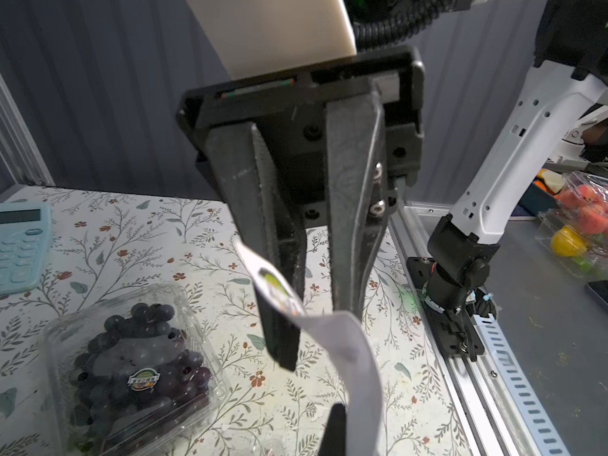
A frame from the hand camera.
- fingertips to the small round sticker @ [143, 379] under 0.6 meters? Reply YES or NO.
- YES
